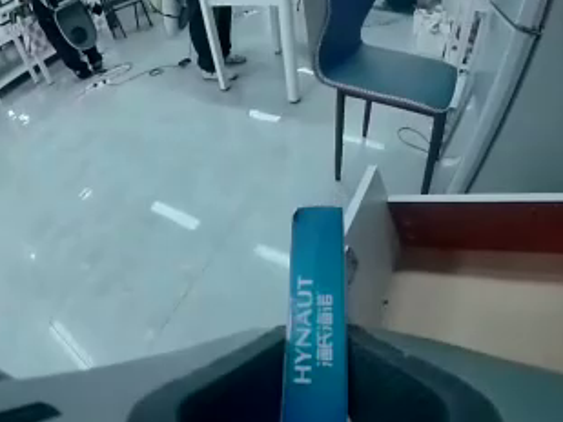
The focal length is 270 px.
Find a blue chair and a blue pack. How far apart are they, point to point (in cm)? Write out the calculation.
Blue chair: at (388, 75), depth: about 78.5 cm
Blue pack: at (316, 335), depth: about 9.2 cm
Difference in the image plane: about 47.5 cm
Depth difference = 78.5 - 9.2 = 69.3 cm
Total distance = sqrt(difference in the image plane^2 + depth difference^2) = sqrt(47.5^2 + 69.3^2) = 84.0 cm
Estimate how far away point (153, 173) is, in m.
1.109
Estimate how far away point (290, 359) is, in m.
0.088
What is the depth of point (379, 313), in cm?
33.7
